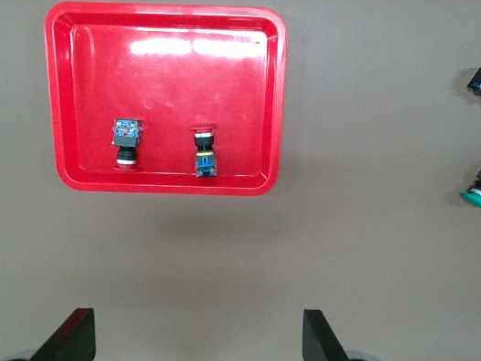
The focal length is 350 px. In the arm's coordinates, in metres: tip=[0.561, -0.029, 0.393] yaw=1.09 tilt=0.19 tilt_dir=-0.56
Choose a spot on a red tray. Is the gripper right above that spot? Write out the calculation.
Red tray: pixel (166, 52)
Going straight down, the gripper lands at: (219, 153)
Gap right in the image ≈ -0.074 m
Gap up in the image ≈ 0.150 m
Image right, in the arm's axes = (cos(yaw), sin(yaw)) = (cos(1.09), sin(1.09)) = (0.462, 0.887)
Image up, in the arm's axes = (-sin(yaw), cos(yaw)) = (-0.887, 0.462)
Move = gap right × image right + gap up × image up = -0.074 × (0.462, 0.887) + 0.150 × (-0.887, 0.462) = (-0.167, 0.004) m
New position = tip + move = (0.561, -0.029) + (-0.167, 0.004) = (0.394, -0.025) m
Length of the move = √((-0.167)² + 0.004²) = 0.167 m
Lined up (within 0.02 m)? 0.167 ≥ 0.02, so no
